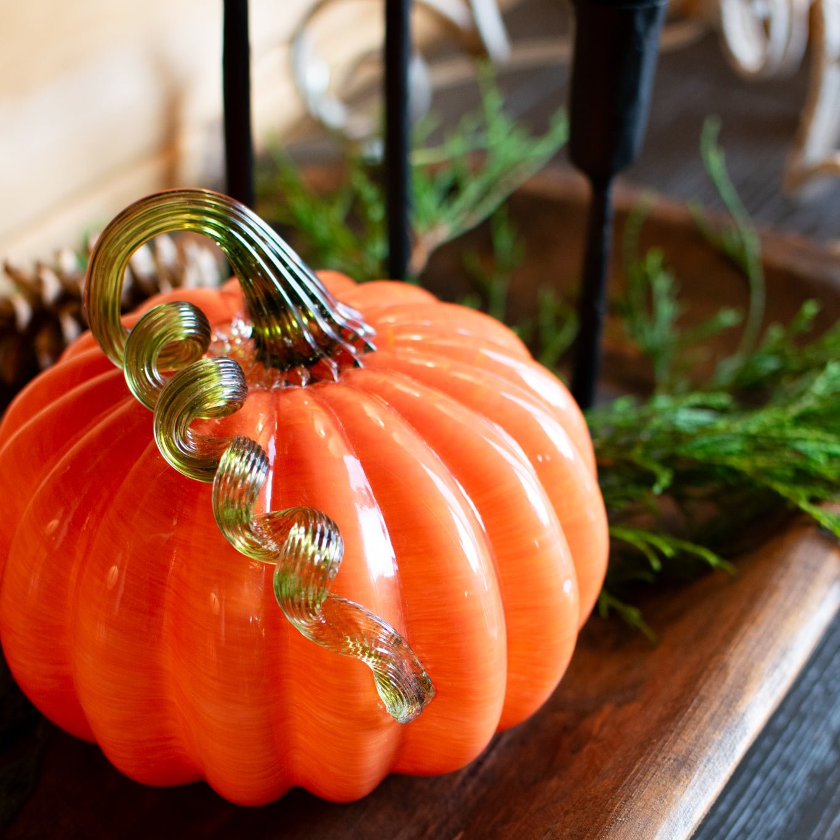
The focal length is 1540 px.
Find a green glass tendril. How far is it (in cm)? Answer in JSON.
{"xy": [223, 391], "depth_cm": 33.0}
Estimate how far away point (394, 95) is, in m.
0.442
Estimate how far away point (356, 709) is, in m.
0.340
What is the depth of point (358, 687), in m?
0.338
